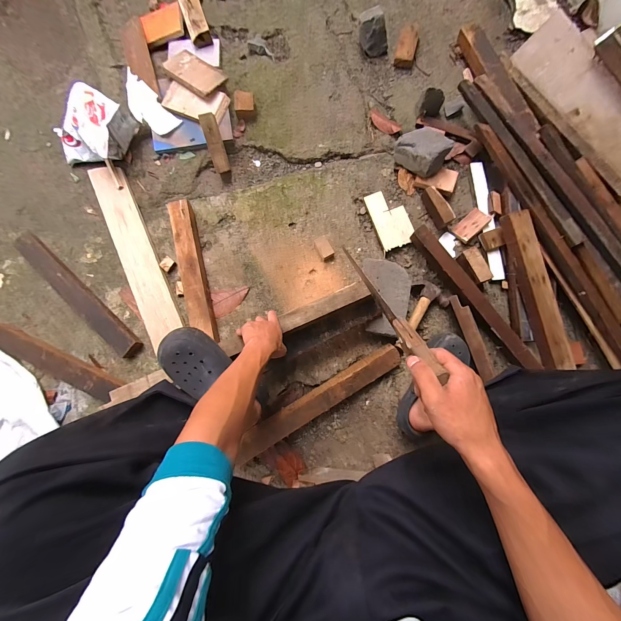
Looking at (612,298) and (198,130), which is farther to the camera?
(198,130)

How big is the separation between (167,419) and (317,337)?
1.230 ft

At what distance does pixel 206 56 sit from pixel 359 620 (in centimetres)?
137.4

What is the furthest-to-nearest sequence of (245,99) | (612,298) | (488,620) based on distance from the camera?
(245,99) > (612,298) > (488,620)

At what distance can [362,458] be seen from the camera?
77.2 cm

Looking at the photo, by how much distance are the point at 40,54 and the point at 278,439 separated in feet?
5.102

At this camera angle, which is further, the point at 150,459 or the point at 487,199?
the point at 487,199

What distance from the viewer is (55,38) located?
1026 millimetres

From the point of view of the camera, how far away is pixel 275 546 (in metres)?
0.347

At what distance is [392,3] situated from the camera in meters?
0.946

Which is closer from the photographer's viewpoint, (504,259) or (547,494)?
(547,494)

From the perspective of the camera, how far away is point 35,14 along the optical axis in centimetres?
105.0

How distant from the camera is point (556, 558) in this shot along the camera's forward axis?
258 millimetres

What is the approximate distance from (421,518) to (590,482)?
0.192 metres

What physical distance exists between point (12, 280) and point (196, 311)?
23.98 inches

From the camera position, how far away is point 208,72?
892mm

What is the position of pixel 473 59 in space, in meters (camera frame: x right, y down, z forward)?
(0.493, -0.760, 0.863)

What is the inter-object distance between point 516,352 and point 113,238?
1182mm

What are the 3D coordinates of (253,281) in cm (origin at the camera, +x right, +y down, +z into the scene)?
(-16.7, -8.7, 84.0)

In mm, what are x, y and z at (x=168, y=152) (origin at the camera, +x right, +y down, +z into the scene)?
(-451, -502, 905)

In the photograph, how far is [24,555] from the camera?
0.207 metres

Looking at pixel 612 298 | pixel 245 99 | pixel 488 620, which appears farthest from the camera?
pixel 245 99

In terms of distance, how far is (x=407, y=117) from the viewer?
89.2cm
